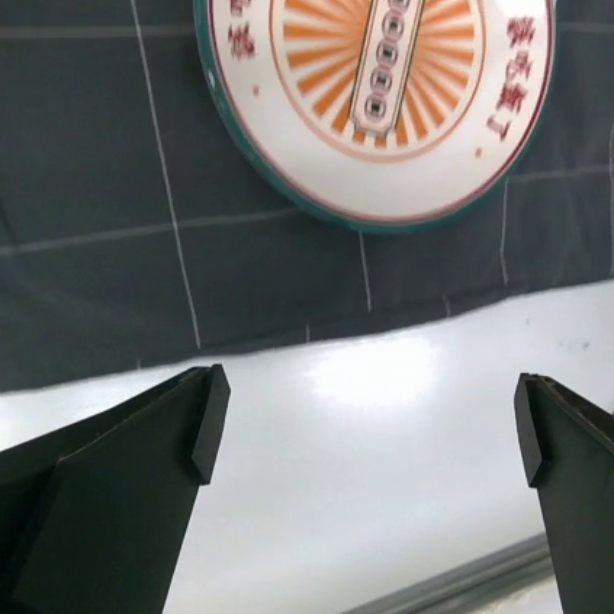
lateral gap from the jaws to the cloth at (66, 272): Left 14.5 cm.
